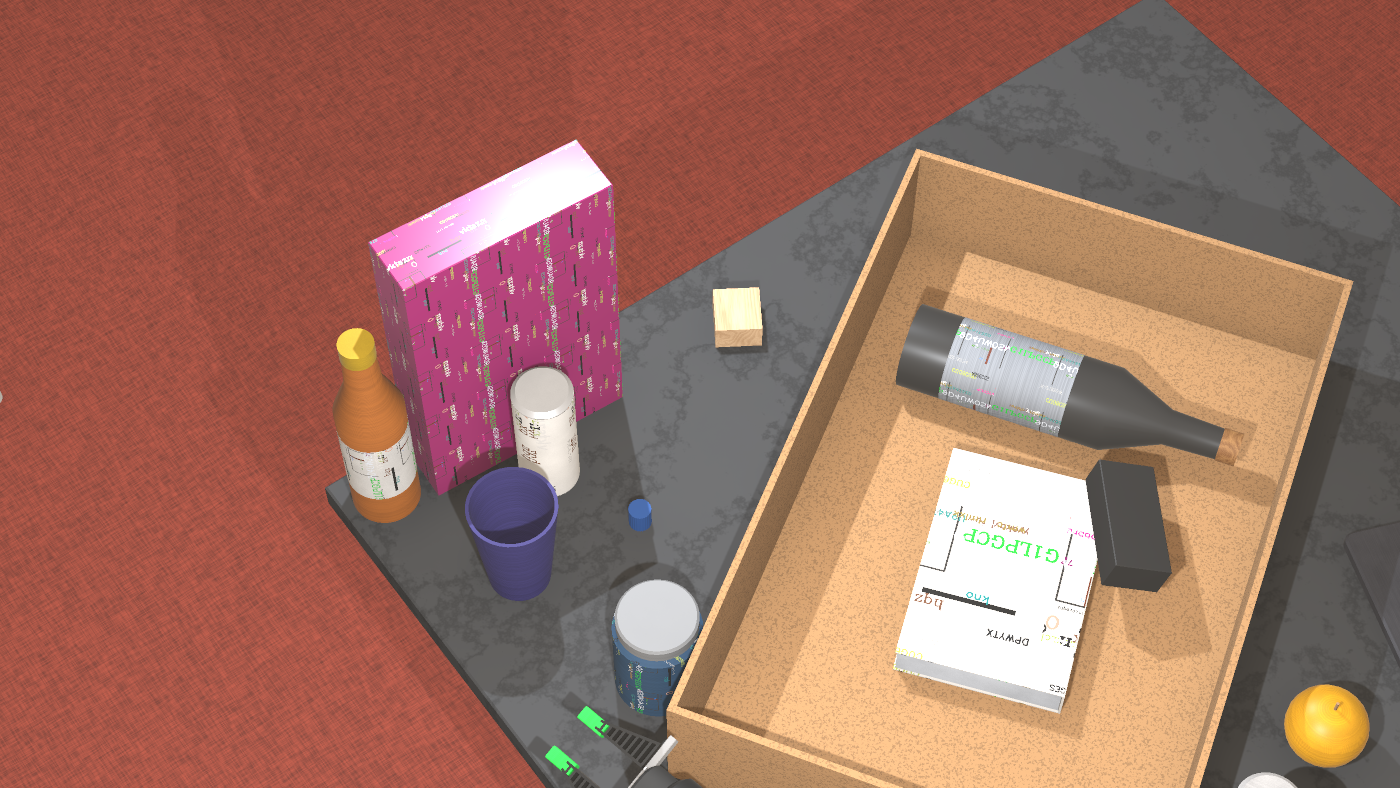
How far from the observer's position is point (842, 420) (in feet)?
7.014

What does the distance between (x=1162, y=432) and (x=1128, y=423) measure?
0.032 meters

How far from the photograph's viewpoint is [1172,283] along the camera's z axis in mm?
2164

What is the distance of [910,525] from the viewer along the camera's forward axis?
2078 mm

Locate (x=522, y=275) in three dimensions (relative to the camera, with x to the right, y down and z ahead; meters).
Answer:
(-0.142, -0.095, 1.919)

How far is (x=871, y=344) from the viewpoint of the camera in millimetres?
2183

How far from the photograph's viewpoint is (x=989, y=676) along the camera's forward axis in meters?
1.964

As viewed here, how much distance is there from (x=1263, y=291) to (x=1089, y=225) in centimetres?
16.4

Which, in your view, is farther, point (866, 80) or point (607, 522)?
point (866, 80)

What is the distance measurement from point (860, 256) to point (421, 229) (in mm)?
521

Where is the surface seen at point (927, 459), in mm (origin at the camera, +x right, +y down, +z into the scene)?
(201, 58, 2115)

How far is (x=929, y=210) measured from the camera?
7.262 feet

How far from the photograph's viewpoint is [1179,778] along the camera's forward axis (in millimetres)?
1948

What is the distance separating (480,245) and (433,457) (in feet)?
0.833

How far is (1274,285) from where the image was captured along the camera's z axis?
6.933ft

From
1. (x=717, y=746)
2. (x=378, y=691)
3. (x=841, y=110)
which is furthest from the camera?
(x=841, y=110)
